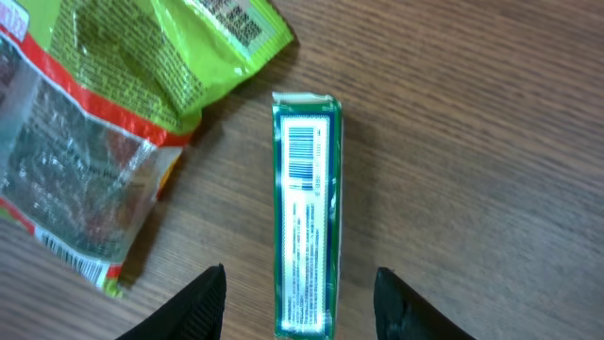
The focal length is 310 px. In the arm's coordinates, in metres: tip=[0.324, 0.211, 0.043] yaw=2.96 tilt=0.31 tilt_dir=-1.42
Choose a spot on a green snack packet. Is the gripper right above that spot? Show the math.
Green snack packet: pixel (307, 112)
Going straight down, the gripper lands at: (303, 258)
Offset right in the image ≈ 0.001 m
Offset up in the image ≈ 0.052 m
Image right, in the arm's axes = (cos(yaw), sin(yaw)) = (cos(2.96), sin(2.96)) = (-0.984, 0.181)
Image up, in the arm's axes = (-sin(yaw), cos(yaw)) = (-0.181, -0.984)
Move = offset right · image right + offset up · image up = 0.001 · (-0.984, 0.181) + 0.052 · (-0.181, -0.984) = (-0.010, -0.051) m
Target = tip + move = (0.324, 0.211) + (-0.010, -0.051) = (0.314, 0.160) m
Length of the move = √((-0.010)² + (-0.051)²) = 0.052 m
Lined up (within 0.02 m)? 0.052 ≥ 0.02, so no
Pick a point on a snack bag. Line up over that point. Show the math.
Snack bag: pixel (116, 65)
Going straight down, the gripper lands at: (303, 258)
Offset right in the image ≈ -0.073 m
Offset up in the image ≈ 0.070 m
Image right, in the arm's axes = (cos(yaw), sin(yaw)) = (cos(2.96), sin(2.96)) = (-0.984, 0.181)
Image up, in the arm's axes = (-sin(yaw), cos(yaw)) = (-0.181, -0.984)
Move = offset right · image right + offset up · image up = -0.073 · (-0.984, 0.181) + 0.070 · (-0.181, -0.984) = (0.059, -0.082) m
Target = tip + move = (0.324, 0.211) + (0.059, -0.082) = (0.383, 0.129) m
Length of the move = √(0.059² + (-0.082)²) = 0.101 m
Lined up before the move (within 0.02 m)? 0.101 ≥ 0.02, so no
